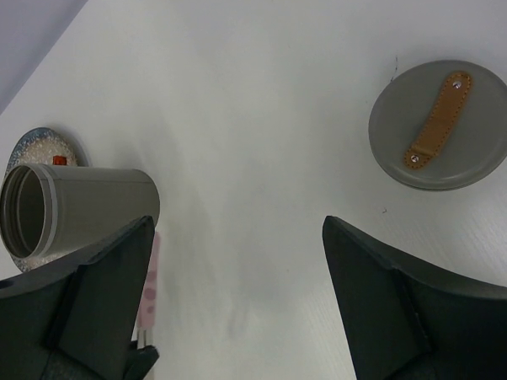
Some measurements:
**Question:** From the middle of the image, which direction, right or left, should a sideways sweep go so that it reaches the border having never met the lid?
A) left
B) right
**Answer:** A

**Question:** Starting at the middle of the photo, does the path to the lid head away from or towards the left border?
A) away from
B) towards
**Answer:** A

